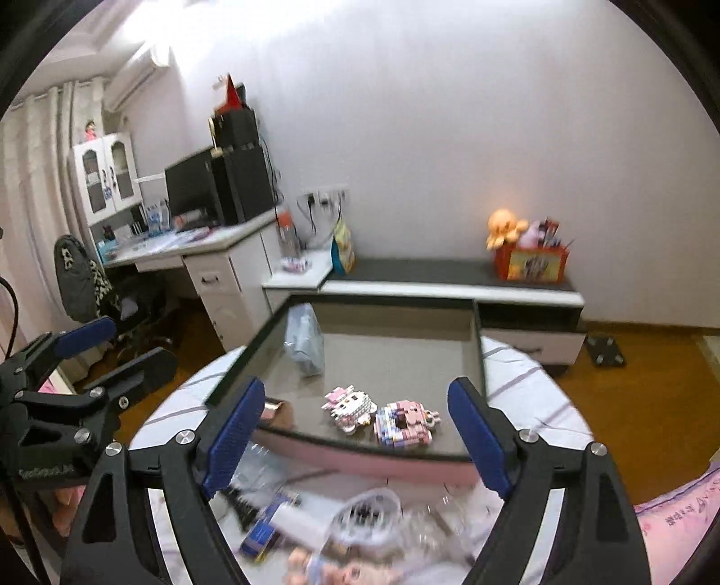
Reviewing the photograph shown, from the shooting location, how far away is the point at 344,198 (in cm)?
128.7

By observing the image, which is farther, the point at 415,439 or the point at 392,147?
the point at 392,147

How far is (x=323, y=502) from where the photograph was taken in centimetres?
20.0

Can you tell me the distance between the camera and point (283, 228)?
132.4cm

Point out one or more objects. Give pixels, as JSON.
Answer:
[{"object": "tray", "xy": [360, 439]}]

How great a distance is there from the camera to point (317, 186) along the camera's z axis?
4.235 feet

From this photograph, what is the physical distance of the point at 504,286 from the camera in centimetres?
101.7

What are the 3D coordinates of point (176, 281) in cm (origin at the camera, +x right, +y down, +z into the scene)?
(-155.6, -23.3, 206.4)

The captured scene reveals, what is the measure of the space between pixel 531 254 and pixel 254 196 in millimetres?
1266

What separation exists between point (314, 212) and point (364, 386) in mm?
1214

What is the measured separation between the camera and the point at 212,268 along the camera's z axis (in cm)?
106.4

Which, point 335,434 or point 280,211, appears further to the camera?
point 280,211

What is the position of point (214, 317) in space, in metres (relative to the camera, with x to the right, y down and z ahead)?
(-0.689, 0.044, 1.244)

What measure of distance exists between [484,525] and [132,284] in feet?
6.54

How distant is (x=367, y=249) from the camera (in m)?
1.40

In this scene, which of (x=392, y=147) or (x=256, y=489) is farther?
(x=392, y=147)

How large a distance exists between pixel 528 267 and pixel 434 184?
55.2 centimetres

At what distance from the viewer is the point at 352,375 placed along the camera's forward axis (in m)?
0.33
